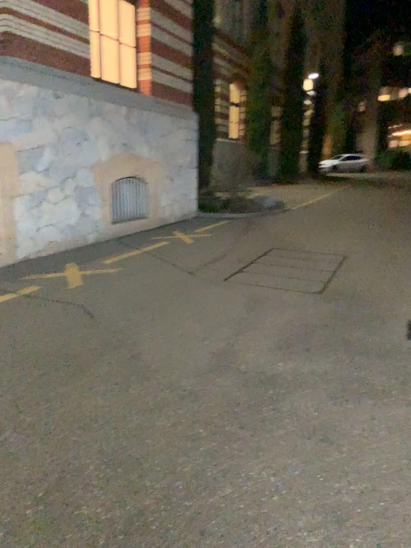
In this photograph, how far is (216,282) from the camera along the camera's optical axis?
4.97m

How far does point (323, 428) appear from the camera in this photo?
2572 millimetres

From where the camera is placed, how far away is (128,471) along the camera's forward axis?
2.20m

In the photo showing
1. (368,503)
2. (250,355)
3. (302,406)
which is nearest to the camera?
(368,503)

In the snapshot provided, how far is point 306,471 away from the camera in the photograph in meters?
2.22

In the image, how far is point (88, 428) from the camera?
253cm

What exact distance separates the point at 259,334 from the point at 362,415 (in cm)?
128

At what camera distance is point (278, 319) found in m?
4.15

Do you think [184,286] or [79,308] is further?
[184,286]

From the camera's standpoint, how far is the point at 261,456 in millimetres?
2324

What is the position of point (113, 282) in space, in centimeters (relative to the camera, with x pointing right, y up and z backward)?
(-99, -16, -493)

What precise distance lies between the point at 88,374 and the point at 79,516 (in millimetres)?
1269

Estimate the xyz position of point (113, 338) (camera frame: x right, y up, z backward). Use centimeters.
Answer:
(-74, -57, -369)

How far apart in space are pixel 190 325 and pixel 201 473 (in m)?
1.85

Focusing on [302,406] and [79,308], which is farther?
[79,308]

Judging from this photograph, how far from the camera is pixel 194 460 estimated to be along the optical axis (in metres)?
2.28

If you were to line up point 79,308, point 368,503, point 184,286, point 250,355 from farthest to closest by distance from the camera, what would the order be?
point 184,286 → point 79,308 → point 250,355 → point 368,503

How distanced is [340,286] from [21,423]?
3.47m

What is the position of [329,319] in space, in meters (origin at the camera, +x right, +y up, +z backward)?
(1.15, -0.47, -4.16)

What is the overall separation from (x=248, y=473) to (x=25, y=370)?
177 cm

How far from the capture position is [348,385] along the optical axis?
304cm

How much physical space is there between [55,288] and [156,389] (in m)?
2.31
